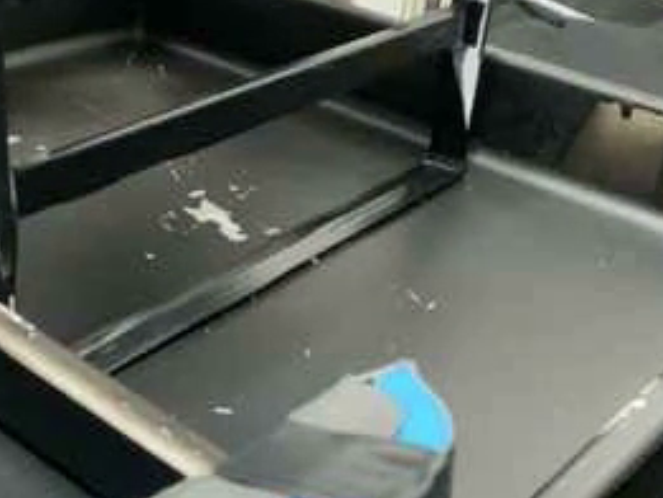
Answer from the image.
> Along the viewing direction, how far away is pixel <356, 171> (millimeters)? Roughly is fine. Answer in JSON.
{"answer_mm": 438}
> Along the viewing direction, how far away is pixel <334, 196> (millimeters)? Roughly is fine. Answer in JSON.
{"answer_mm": 417}
> Along the viewing direction, how far away is pixel <77, 102> (millimeters)? Roughly is fine. Answer in JSON.
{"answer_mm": 478}
> Along the viewing direction, how far away is pixel <301, 341> (millimeters)? Roughly is fine. Answer in JSON.
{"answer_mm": 331}
